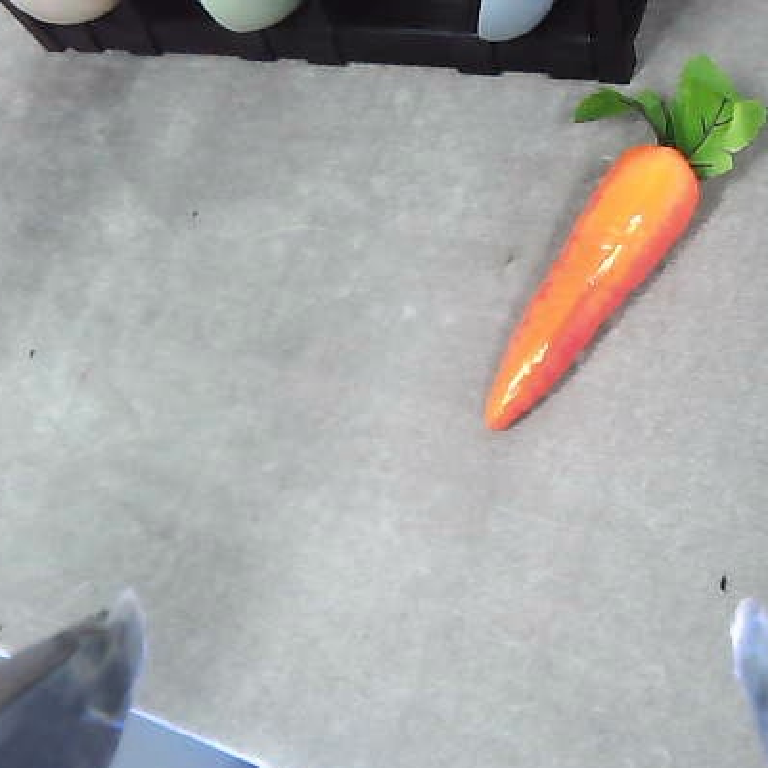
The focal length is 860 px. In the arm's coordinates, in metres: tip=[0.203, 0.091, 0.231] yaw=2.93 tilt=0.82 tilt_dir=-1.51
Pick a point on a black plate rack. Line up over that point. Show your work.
Black plate rack: pixel (587, 37)
Spot straight below the gripper: (600, 753)
Gap right in the image ≈ 0.019 m
Gap up in the image ≈ 0.321 m
Image right, in the arm's axes = (cos(yaw), sin(yaw)) = (cos(2.93), sin(2.93)) = (-0.978, 0.210)
Image up, in the arm's axes = (-sin(yaw), cos(yaw)) = (-0.210, -0.978)
Move = gap right · image right + gap up · image up = 0.019 · (-0.978, 0.210) + 0.321 · (-0.210, -0.978) = (-0.086, -0.310) m
Target = tip + move = (0.203, 0.091) + (-0.086, -0.310) = (0.117, -0.219) m
Length of the move = √((-0.086)² + (-0.310)²) = 0.322 m
Lined up before moving (within 0.02 m)? 0.322 ≥ 0.02, so no
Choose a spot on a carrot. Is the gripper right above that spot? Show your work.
Carrot: pixel (646, 200)
Spot straight below the gripper: (600, 753)
Gap right in the image ≈ 0.039 m
Gap up in the image ≈ 0.216 m
Image right, in the arm's axes = (cos(yaw), sin(yaw)) = (cos(2.93), sin(2.93)) = (-0.978, 0.210)
Image up, in the arm's axes = (-sin(yaw), cos(yaw)) = (-0.210, -0.978)
Move = gap right · image right + gap up · image up = 0.039 · (-0.978, 0.210) + 0.216 · (-0.210, -0.978) = (-0.084, -0.203) m
Target = tip + move = (0.203, 0.091) + (-0.084, -0.203) = (0.119, -0.112) m
Length of the move = √((-0.084)² + (-0.203)²) = 0.220 m
Lined up (within 0.02 m)? 0.220 ≥ 0.02, so no
